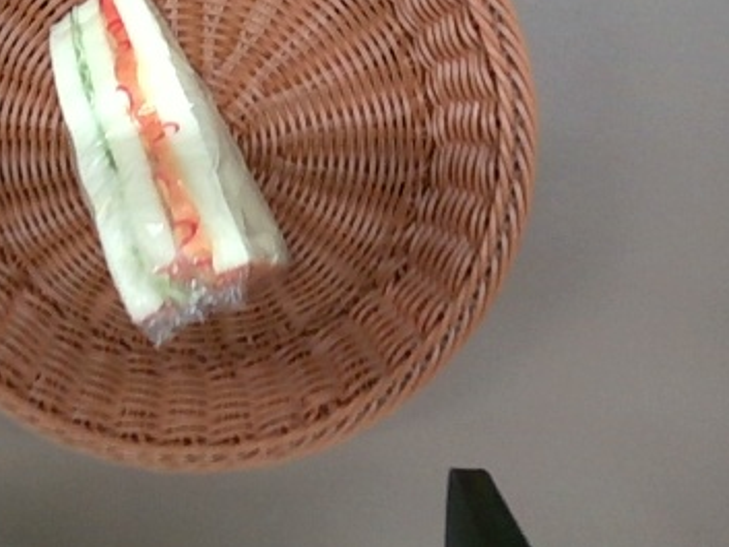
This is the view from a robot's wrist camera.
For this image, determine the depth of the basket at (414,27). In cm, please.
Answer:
Approx. 35.8 cm.
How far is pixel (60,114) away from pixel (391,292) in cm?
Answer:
Approx. 17.5 cm.
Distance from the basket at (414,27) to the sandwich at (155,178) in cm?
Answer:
Approx. 14.8 cm.
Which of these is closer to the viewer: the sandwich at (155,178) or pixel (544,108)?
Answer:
The sandwich at (155,178).
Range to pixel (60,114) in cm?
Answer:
Approx. 34.7 cm.
